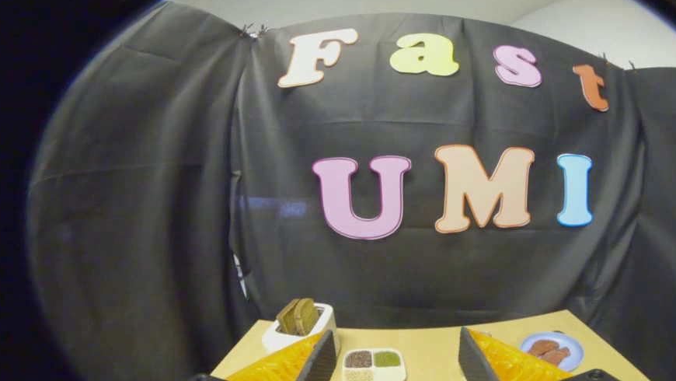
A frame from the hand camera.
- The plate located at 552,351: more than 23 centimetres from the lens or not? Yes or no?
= Yes.
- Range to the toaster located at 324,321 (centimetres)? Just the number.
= 49.5
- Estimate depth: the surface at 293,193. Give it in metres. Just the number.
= 0.828
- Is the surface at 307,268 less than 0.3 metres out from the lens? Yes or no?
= No.
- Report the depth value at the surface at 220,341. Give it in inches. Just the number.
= 27.0
